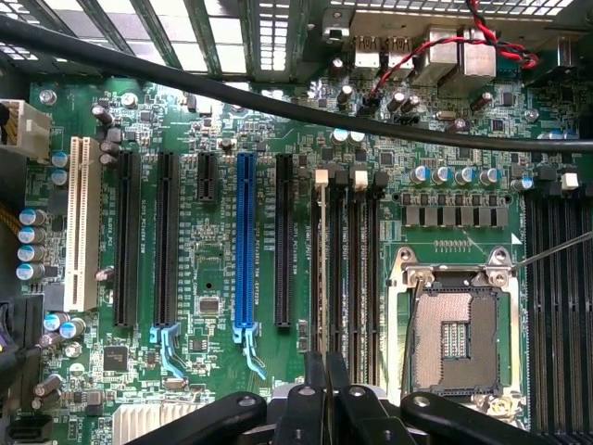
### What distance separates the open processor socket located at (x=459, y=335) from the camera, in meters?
I'd say 0.202 m.

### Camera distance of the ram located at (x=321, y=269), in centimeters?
Somewhere near 19.6 cm.

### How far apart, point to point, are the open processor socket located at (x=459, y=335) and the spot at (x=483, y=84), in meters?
They're about 0.137 m apart.

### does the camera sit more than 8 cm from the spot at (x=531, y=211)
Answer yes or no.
Yes

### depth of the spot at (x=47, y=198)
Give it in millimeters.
Approximately 190 mm.

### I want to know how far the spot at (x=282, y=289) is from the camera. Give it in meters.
About 0.195 m.

